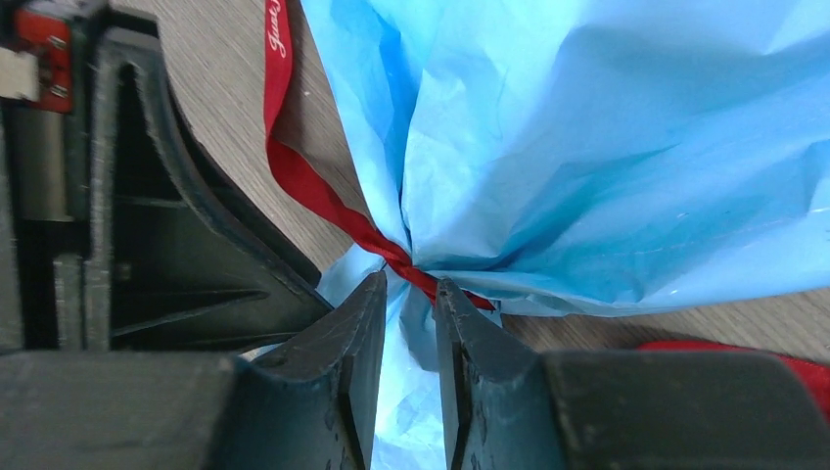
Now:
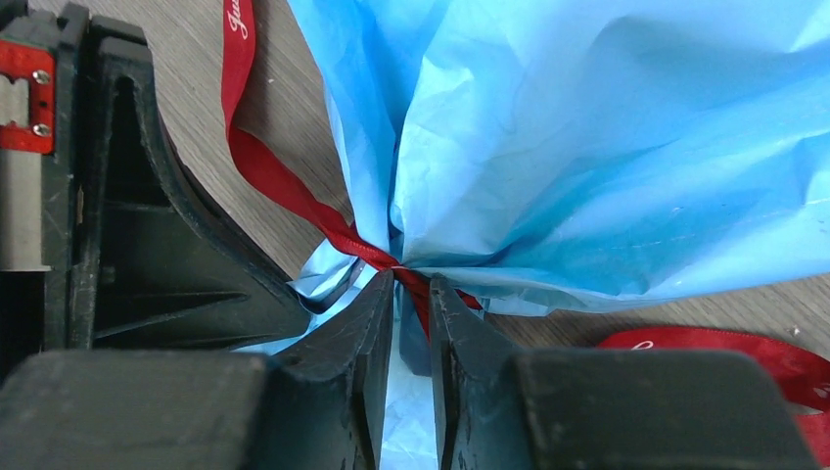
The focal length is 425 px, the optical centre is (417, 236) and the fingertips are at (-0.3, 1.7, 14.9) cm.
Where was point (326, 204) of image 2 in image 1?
[353, 209]
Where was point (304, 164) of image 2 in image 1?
[337, 171]
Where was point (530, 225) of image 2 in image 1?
[533, 229]
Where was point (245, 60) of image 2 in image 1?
[283, 75]
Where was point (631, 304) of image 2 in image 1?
[629, 311]
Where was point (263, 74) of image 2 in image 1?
[299, 87]
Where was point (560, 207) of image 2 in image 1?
[563, 211]
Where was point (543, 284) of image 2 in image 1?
[540, 290]
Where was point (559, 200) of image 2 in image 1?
[560, 204]
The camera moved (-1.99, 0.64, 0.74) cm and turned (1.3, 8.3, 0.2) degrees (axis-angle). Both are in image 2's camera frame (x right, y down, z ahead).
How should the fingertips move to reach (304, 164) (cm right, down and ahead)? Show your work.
Same point in image 1: (337, 171)
Lens distortion: small
With the camera's turn undone = (337, 171) rotated by (-1.3, -8.3, -0.2) degrees = (271, 179)
Disparity in x = 271 - 304 = -33 px
Pixels from centre = 271 - 417 = -146 px
Depth = (focal length × move right - pixels from centre × move ahead) / disparity = (425 × (-1.99) - (-146) × 0.74) / (-33) = (-845.75 - (-108.04)) / (-33) = -737.71 / (-33) = 22.4 cm
Right of the camera = (x - centre x) × depth / focal length = (304 - 417) × 22.4 / 425 = -6.0 cm
Down from the camera = (y - centre y) × depth / focal length = (164 - 236) × 22.4 / 425 = -3.8 cm
From the fingertips = (right, down, depth) - fingertips = (-6.0, -3.8, 22.4) - (-0.3, 1.7, 14.9) = (-5.7, -5.5, 7.5) cm
Between the fingers? no
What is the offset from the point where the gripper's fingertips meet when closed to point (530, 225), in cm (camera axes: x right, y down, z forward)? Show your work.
Same point in image 1: (533, 229)
Lens distortion: small
With the camera's turn undone = (533, 229) rotated by (-1.3, -8.3, -0.2) degrees = (469, 238)
Disparity in x = 469 - 530 = -61 px
Pixels from centre = 469 - 417 = 52 px
Depth = (focal length × move right - pixels from centre × move ahead) / disparity = (425 × (-1.99) - 52 × 0.74) / (-61) = (-845.75 - 38.48) / (-61) = -884.23 / (-61) = 14.5 cm
Right of the camera = (x - centre x) × depth / focal length = (530 - 417) × 14.5 / 425 = 3.9 cm
Down from the camera = (y - centre y) × depth / focal length = (225 - 236) × 14.5 / 425 = -0.4 cm
From the fingertips = (right, down, depth) - fingertips = (3.9, -0.4, 14.5) - (-0.3, 1.7, 14.9) = (4.2, -2.1, -0.4) cm
Between the fingers? maybe
